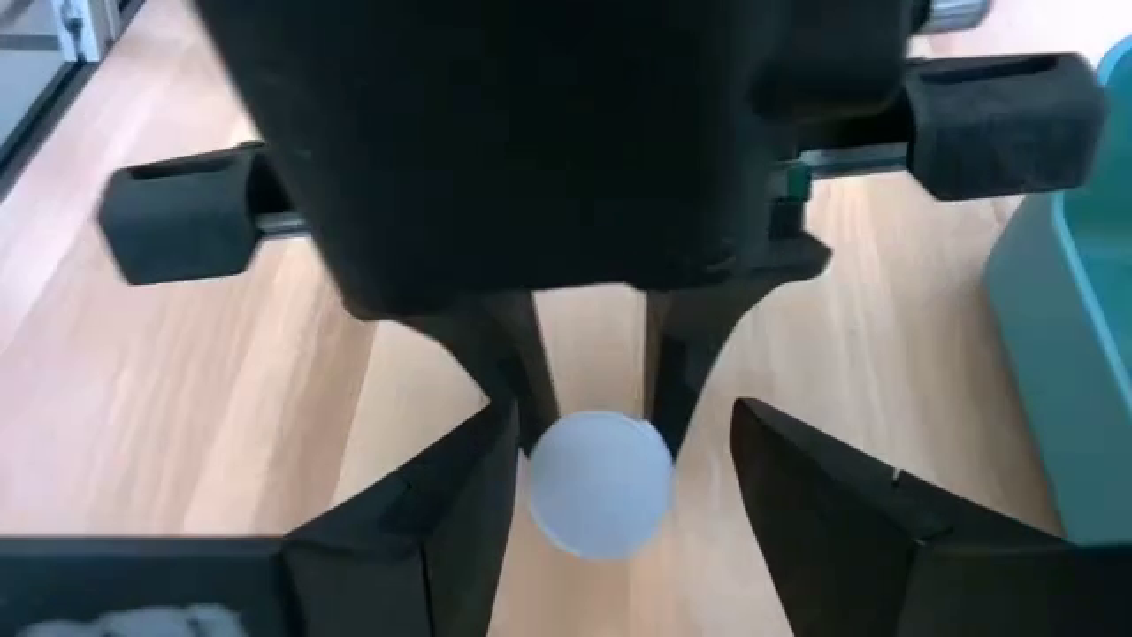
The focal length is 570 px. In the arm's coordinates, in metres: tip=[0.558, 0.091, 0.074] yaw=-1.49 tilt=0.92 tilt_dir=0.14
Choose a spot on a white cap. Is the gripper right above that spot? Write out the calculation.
White cap: pixel (598, 478)
Where the gripper would land: (624, 418)
Error right in the picture ≈ -0.005 m
Error up in the picture ≈ -0.013 m
Picture right, in the arm's axes = (cos(yaw), sin(yaw)) = (cos(-1.49), sin(-1.49)) = (0.081, -0.997)
Picture up, in the arm's axes = (-sin(yaw), cos(yaw)) = (0.997, 0.081)
Move = error right × picture right + error up × picture up = -0.005 × (0.081, -0.997) + (-0.013) × (0.997, 0.081) = (-0.013, 0.004) m
Goal = tip + move = (0.558, 0.091) + (-0.013, 0.004) = (0.545, 0.095) m
Distance to move = √((-0.013)² + 0.004²) = 0.014 m
Lined up (within 0.02 m)? 0.014 < 0.02, so yes
